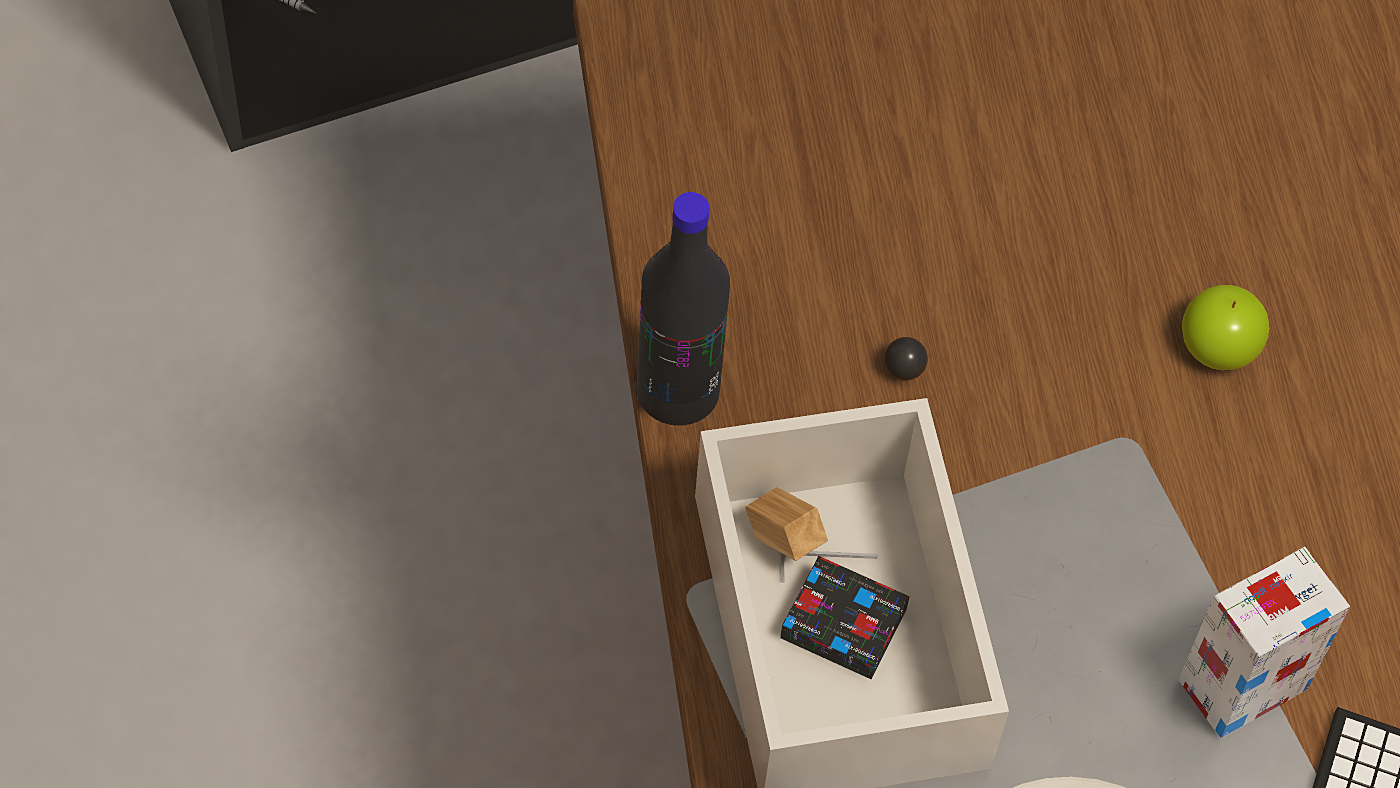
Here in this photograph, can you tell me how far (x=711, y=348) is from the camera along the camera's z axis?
8.780 feet

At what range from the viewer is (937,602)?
2687 millimetres

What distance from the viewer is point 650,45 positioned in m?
2.986

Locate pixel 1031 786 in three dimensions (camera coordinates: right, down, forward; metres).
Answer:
(0.281, 0.332, 2.599)

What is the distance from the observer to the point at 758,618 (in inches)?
105.49

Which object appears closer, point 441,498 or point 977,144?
point 977,144

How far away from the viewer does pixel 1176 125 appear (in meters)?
2.965

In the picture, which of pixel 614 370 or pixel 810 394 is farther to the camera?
pixel 614 370

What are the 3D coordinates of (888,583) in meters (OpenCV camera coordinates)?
(0.166, 0.167, 2.702)

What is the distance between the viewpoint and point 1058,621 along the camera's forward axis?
2694 mm

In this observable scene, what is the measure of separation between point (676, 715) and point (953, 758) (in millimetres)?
796

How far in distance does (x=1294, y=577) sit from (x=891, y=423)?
0.371 m

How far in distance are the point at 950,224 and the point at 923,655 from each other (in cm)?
45.2

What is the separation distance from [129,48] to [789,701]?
1519 millimetres

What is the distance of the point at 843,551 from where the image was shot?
271.6 centimetres

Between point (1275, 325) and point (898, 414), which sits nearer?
point (898, 414)

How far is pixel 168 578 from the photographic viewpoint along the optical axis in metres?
3.398
